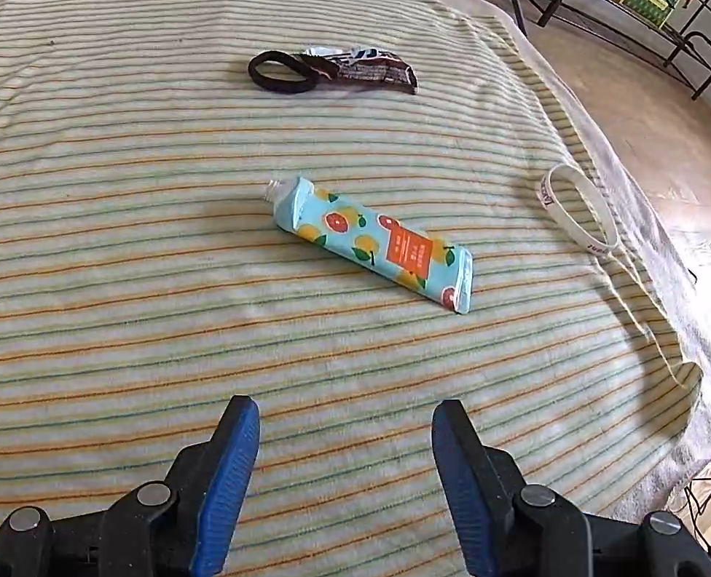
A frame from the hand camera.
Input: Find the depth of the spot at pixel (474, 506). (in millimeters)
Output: 75 millimeters
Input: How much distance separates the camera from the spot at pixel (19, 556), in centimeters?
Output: 5.0 centimeters
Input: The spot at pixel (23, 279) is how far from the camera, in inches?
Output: 5.8 inches
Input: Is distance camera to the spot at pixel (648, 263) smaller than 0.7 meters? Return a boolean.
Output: true
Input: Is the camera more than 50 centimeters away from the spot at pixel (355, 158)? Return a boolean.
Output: false
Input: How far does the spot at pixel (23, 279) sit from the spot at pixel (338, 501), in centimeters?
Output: 15.4 centimeters
